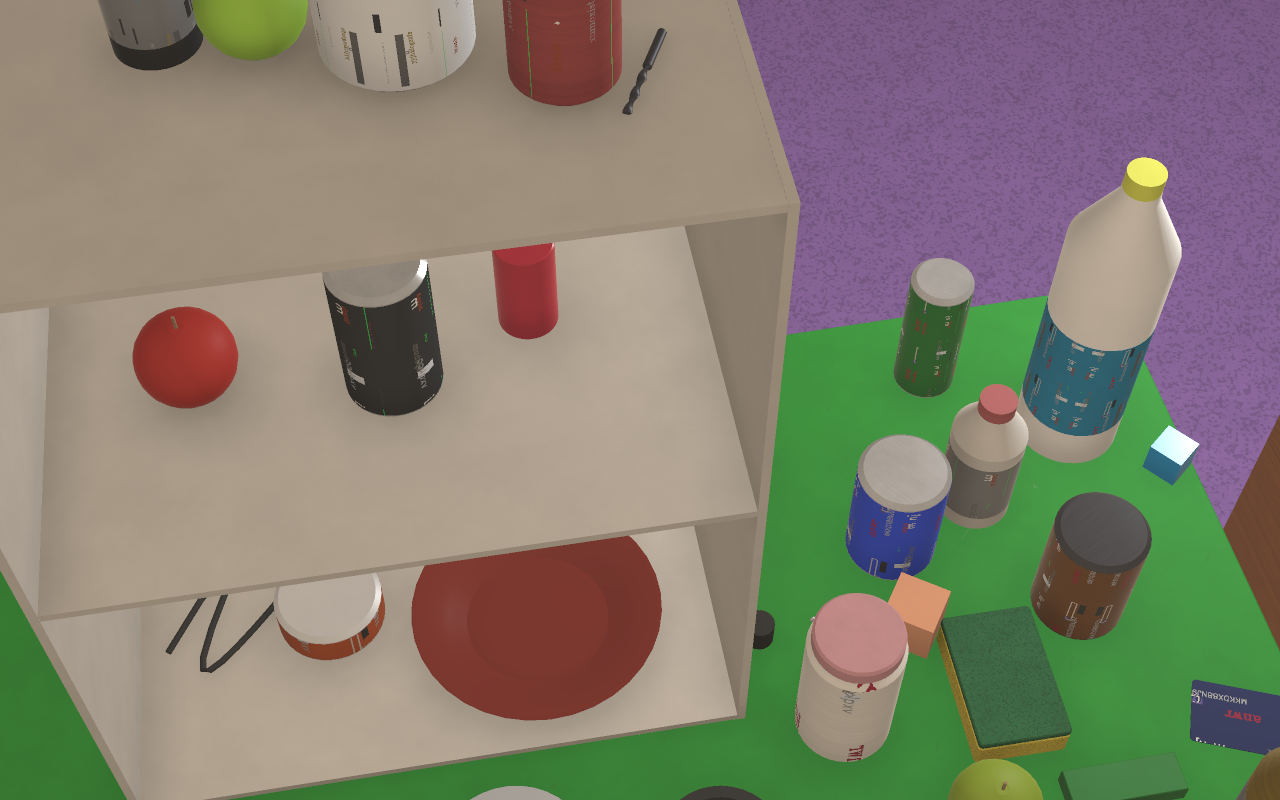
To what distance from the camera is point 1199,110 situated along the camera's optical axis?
9.428ft

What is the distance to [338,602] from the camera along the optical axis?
1378mm

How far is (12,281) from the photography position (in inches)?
34.20

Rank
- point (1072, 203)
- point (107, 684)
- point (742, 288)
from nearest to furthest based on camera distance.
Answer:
point (742, 288)
point (107, 684)
point (1072, 203)

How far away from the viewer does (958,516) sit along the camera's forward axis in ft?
4.801

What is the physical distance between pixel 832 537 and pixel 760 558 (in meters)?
0.299

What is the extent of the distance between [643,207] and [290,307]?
41.7 cm

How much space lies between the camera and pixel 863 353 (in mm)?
1583

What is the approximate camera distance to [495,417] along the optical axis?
117.5cm

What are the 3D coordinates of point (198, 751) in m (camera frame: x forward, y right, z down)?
(1.340, -0.338, 0.269)

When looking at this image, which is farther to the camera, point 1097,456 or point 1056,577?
point 1097,456

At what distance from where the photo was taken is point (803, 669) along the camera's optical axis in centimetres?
128.9

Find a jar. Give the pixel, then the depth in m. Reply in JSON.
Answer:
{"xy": [851, 677], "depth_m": 1.236}

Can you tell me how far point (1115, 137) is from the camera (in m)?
2.836

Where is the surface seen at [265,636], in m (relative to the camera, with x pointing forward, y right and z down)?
(1.400, -0.300, 0.189)

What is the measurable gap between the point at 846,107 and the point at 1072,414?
4.930 feet

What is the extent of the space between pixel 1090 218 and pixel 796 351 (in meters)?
0.336

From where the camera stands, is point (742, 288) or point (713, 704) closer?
point (742, 288)
